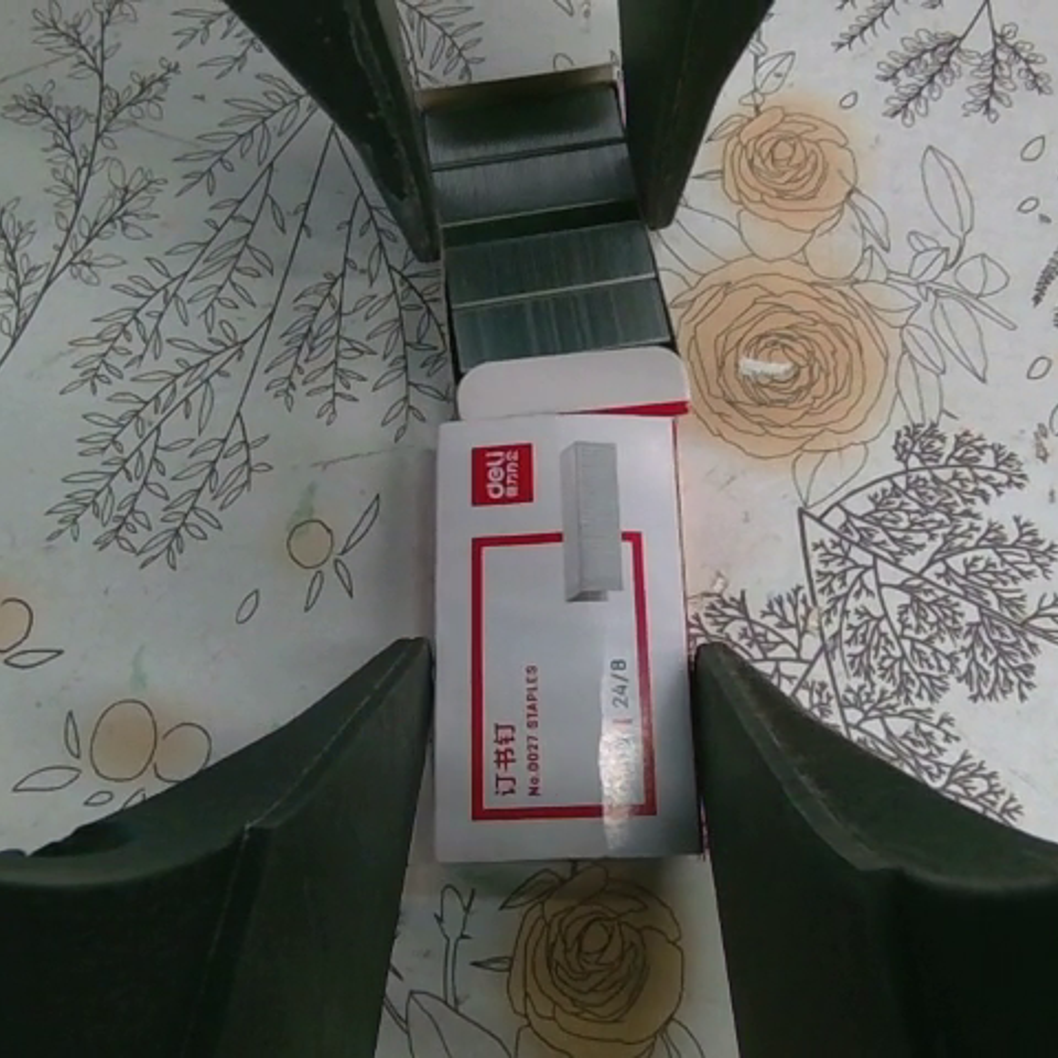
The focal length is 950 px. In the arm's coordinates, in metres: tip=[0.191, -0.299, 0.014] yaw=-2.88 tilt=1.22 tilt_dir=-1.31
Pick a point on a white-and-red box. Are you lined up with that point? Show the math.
White-and-red box: pixel (563, 772)
Where the gripper would land if lowered straight down: (563, 658)
Error right in the image ≈ 0.001 m
Error up in the image ≈ -0.019 m
Image right, in the arm's axes = (cos(yaw), sin(yaw)) = (cos(-2.88), sin(-2.88)) = (-0.966, -0.259)
Image up, in the arm's axes = (-sin(yaw), cos(yaw)) = (0.259, -0.966)
Move = error right × image right + error up × image up = 0.001 × (-0.966, -0.259) + (-0.019) × (0.259, -0.966) = (-0.006, 0.018) m
Target = tip + move = (0.191, -0.299) + (-0.006, 0.018) = (0.185, -0.281) m
Length of the move = √((-0.006)² + 0.018²) = 0.019 m
Lined up (within 0.02 m)? 0.019 < 0.02, so yes
